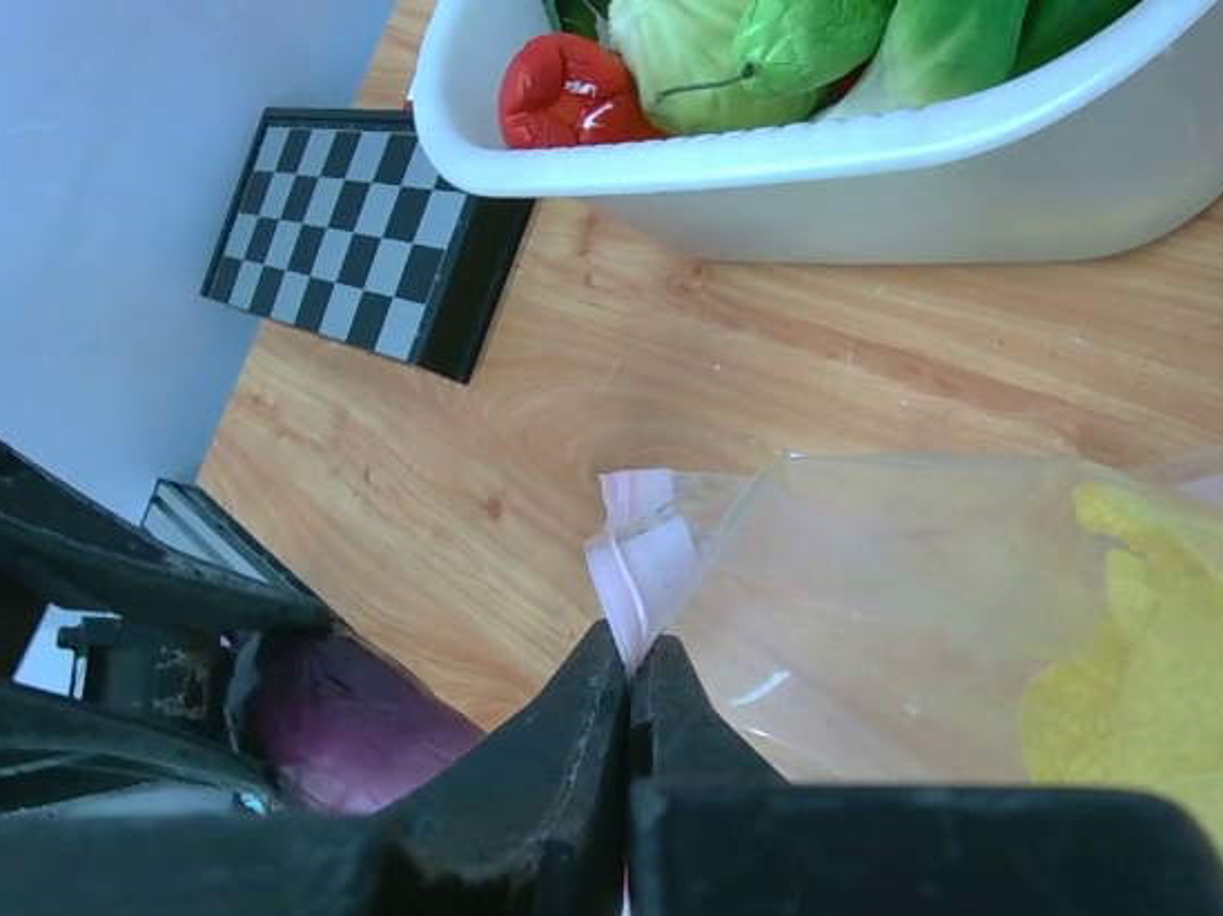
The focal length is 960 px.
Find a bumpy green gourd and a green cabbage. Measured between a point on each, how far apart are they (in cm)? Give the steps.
Bumpy green gourd: at (811, 56), depth ≈ 32.9 cm
Green cabbage: at (673, 61), depth ≈ 38.1 cm
Difference in the image plane ≈ 5.3 cm
Depth difference = 38.1 - 32.9 = 5.2 cm
Total distance = √(difference in the image plane² + depth difference²) = √(5.3² + 5.2²) = 7.4 cm
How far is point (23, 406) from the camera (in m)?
0.717
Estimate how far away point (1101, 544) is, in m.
0.348
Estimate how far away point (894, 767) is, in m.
0.383
